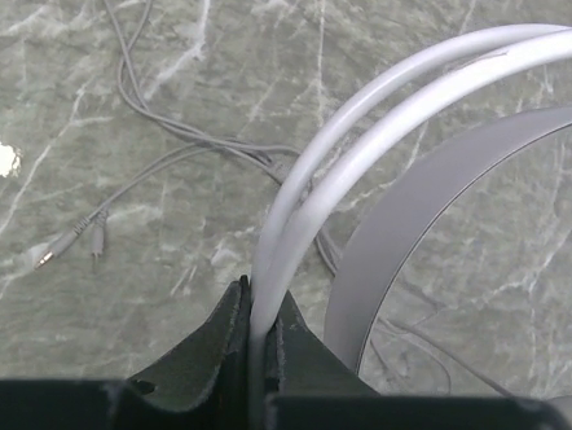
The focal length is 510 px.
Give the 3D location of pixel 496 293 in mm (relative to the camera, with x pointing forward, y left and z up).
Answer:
(571, -239, -89)

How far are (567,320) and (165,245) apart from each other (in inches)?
20.80

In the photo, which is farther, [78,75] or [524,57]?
[78,75]

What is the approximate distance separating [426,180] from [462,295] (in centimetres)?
44.5

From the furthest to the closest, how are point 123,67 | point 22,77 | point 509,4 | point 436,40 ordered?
point 509,4, point 436,40, point 123,67, point 22,77

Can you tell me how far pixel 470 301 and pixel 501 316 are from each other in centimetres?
5.7

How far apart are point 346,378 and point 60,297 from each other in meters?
0.324

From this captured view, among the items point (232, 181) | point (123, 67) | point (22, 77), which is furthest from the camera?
point (232, 181)

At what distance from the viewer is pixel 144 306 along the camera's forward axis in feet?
1.252

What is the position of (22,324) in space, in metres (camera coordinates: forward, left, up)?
(0.342, 0.180, -0.075)

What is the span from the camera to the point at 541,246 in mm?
610

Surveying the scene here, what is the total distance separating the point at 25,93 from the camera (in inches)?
13.54

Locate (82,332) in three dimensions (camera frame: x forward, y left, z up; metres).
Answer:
(0.360, 0.147, -0.084)

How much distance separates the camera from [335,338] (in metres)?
0.139

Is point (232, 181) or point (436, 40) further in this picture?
point (436, 40)

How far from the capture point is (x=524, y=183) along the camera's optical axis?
1.950 ft

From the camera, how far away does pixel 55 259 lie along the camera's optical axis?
35.2 centimetres

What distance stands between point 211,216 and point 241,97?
0.332ft

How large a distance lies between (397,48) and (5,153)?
1.179 ft

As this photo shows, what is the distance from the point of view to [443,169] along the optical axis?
0.449 feet

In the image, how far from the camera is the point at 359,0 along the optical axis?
1.567 feet

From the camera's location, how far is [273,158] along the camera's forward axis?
17.12 inches

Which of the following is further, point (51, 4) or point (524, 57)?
point (51, 4)
